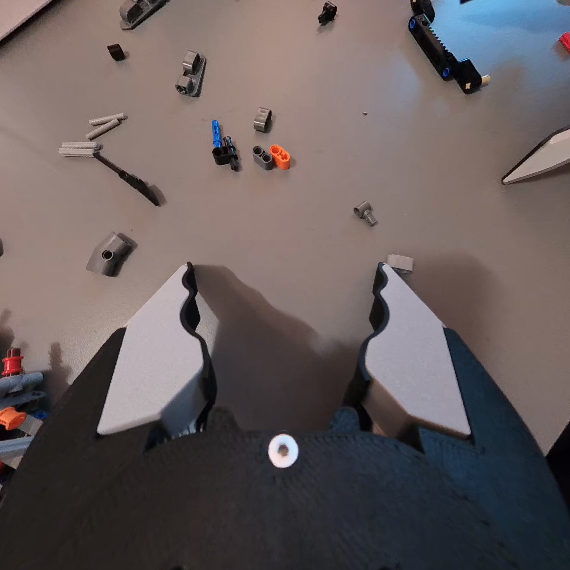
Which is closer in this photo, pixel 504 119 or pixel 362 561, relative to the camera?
pixel 362 561

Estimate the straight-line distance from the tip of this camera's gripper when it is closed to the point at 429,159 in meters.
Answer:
0.120

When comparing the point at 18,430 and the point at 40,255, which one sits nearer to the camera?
the point at 18,430

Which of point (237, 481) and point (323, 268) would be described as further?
point (323, 268)

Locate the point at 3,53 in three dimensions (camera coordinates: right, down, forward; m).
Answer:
(-0.213, -0.175, 0.181)

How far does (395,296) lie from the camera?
0.327 ft

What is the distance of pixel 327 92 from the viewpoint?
0.172 metres

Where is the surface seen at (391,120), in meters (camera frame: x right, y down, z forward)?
(0.075, -0.115, 0.167)

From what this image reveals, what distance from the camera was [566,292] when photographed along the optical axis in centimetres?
14.4

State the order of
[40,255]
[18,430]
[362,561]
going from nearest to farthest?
[362,561] < [18,430] < [40,255]

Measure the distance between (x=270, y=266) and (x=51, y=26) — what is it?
10.13 inches

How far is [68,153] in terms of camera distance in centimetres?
16.0

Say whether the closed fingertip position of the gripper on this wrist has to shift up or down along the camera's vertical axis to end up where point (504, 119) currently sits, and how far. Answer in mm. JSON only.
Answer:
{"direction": "up", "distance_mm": 100}

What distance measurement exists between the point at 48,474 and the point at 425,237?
0.607 ft

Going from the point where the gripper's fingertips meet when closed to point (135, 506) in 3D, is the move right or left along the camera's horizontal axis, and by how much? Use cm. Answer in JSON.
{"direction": "left", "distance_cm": 2.6}

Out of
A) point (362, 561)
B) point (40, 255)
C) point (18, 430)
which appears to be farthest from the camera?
point (40, 255)

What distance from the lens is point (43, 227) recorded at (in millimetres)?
155

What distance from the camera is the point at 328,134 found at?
0.166 meters

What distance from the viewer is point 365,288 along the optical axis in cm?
14.6

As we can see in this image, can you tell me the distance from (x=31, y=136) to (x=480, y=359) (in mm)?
327

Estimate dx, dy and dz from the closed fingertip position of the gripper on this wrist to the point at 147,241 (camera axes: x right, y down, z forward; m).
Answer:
(-0.088, -0.012, 0.001)

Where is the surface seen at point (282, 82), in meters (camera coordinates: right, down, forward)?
(-0.002, -0.148, 0.174)

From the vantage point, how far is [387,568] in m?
0.036

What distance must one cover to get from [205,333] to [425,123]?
0.669 ft

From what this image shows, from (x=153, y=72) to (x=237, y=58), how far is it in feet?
0.205

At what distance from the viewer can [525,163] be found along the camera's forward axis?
14.3 cm

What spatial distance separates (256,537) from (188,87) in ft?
0.761
